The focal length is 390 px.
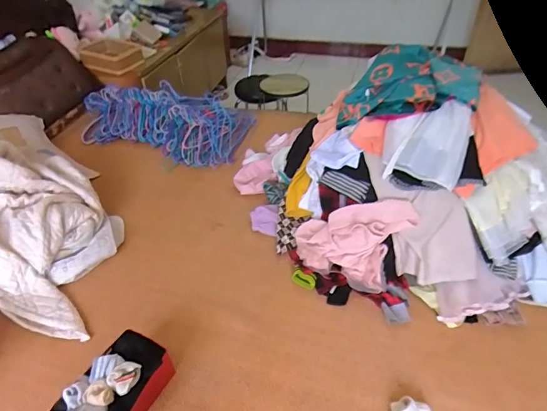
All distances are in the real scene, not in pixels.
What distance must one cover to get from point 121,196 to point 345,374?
0.992 meters

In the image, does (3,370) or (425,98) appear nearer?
(3,370)

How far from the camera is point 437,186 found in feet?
3.348

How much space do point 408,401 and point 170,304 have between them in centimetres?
63.6

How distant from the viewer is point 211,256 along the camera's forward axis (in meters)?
1.206

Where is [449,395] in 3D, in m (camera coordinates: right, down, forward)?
(0.382, 0.411, 0.845)

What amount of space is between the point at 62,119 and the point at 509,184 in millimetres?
1757

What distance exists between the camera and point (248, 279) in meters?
1.127

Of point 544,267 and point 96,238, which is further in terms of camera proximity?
point 96,238

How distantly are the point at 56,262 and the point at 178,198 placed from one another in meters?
0.453

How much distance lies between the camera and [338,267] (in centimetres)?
107.4

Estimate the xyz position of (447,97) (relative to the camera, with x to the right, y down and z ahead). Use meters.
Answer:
(0.475, -0.295, 1.065)

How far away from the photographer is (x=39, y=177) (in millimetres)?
1176

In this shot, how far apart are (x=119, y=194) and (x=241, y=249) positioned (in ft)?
1.786

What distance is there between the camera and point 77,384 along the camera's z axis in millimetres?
798

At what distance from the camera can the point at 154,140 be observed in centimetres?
162.9

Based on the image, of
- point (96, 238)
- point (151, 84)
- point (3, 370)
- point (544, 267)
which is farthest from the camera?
point (151, 84)

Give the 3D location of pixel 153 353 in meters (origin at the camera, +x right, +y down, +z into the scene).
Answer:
(-0.264, 0.326, 0.858)

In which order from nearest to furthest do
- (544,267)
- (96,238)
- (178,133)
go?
(544,267)
(96,238)
(178,133)

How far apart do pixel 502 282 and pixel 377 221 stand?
0.351m

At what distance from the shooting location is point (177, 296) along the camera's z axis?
1097 millimetres

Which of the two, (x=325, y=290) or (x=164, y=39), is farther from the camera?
(x=164, y=39)

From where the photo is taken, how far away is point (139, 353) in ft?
2.814
